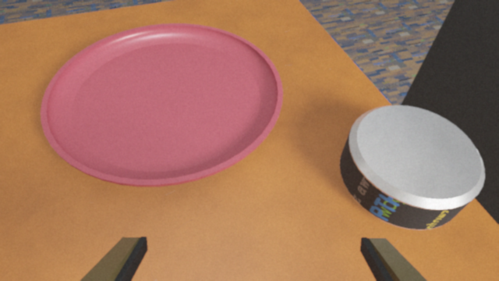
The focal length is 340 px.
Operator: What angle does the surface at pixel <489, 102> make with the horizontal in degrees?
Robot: 90°
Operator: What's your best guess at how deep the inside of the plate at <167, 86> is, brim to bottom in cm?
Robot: 1.1cm
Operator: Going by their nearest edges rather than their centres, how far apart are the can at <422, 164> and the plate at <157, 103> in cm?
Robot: 5.3cm
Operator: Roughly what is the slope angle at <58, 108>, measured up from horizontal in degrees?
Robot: 29°
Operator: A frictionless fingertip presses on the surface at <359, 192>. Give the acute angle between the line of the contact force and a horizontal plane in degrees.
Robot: 0°
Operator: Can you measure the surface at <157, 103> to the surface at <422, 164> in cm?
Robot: 20.2cm
